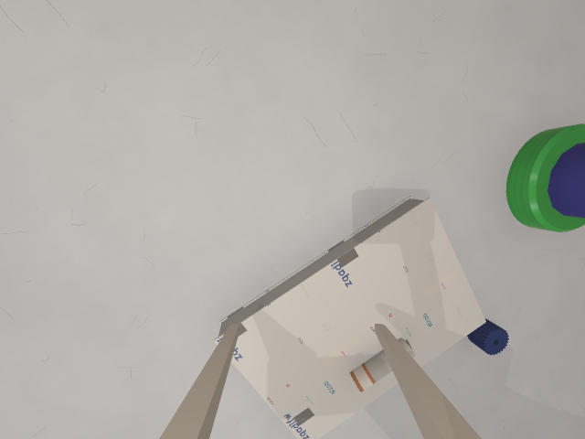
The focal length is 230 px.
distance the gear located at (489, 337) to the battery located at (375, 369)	12 cm
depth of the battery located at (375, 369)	17 cm
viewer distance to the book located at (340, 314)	17 cm
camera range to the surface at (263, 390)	17 cm
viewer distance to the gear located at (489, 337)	21 cm
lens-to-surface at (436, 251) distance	18 cm
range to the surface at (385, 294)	17 cm
